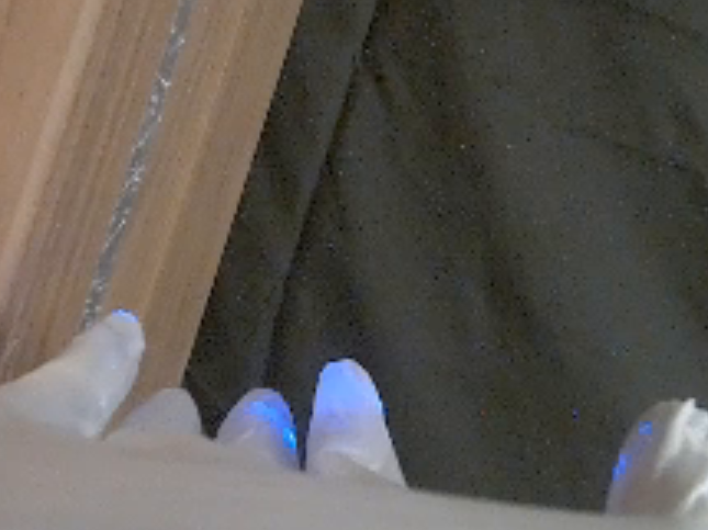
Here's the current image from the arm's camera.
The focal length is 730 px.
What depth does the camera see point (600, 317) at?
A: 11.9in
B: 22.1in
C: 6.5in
B: 22.1in
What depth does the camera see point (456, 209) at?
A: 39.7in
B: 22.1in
B: 22.1in
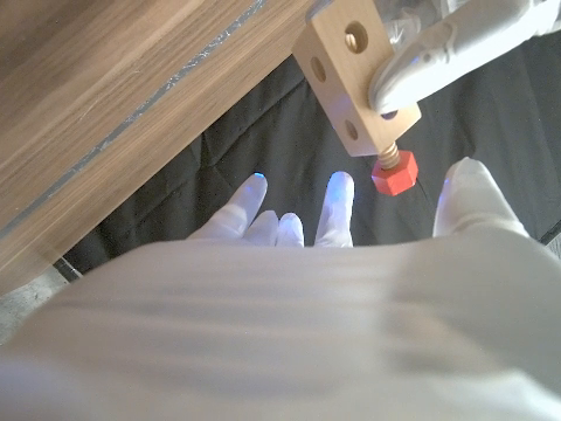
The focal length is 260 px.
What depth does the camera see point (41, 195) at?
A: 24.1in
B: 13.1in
B: 13.1in
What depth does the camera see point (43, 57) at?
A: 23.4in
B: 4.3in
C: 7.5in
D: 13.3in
C: 7.5in
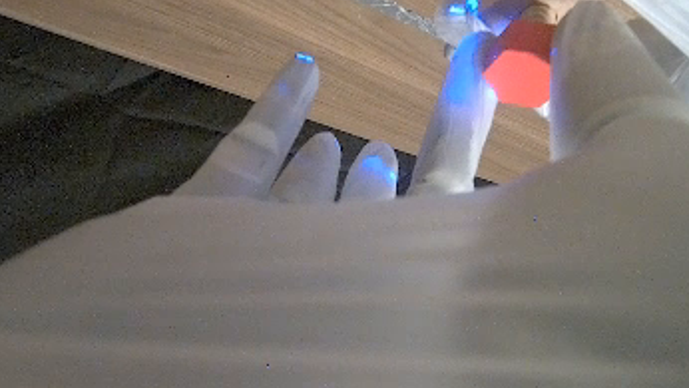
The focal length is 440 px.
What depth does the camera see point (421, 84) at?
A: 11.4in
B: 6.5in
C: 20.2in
C: 20.2in
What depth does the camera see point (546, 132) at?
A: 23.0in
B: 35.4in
A: 23.0in
